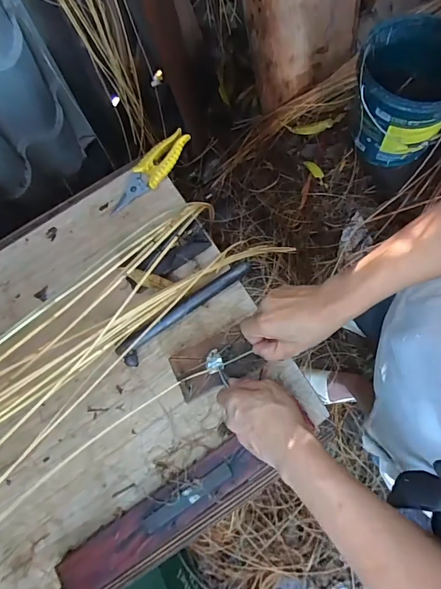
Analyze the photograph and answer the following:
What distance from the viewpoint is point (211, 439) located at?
531mm

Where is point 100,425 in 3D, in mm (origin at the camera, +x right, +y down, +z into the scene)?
(-159, 172, 549)

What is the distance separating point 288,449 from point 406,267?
214mm

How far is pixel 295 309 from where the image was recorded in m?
0.45

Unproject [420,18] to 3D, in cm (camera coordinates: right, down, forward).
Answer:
(52.8, -72.9, 94.4)

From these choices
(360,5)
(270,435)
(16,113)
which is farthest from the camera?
(360,5)

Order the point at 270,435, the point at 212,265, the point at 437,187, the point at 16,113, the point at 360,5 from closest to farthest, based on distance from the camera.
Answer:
the point at 270,435
the point at 212,265
the point at 16,113
the point at 437,187
the point at 360,5

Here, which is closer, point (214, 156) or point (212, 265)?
point (212, 265)

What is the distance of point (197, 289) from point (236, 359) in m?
0.11

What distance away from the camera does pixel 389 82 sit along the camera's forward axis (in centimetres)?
109.6

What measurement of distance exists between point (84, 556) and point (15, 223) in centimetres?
90.0

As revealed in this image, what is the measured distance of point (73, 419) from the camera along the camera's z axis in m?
0.56

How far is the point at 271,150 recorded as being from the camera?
1.39 m

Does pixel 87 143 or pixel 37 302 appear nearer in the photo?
pixel 37 302

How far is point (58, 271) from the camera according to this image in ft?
1.98

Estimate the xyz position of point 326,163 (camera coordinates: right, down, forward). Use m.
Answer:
(0.385, -0.476, 1.364)

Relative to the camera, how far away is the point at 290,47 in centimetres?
119.8

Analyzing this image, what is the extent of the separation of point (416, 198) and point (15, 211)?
3.873ft

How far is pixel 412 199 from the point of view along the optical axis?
115.6 cm

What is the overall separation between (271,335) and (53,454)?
0.34 meters

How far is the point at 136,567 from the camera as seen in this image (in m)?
0.52

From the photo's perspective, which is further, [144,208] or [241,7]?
[241,7]

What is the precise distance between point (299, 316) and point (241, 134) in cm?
112.3
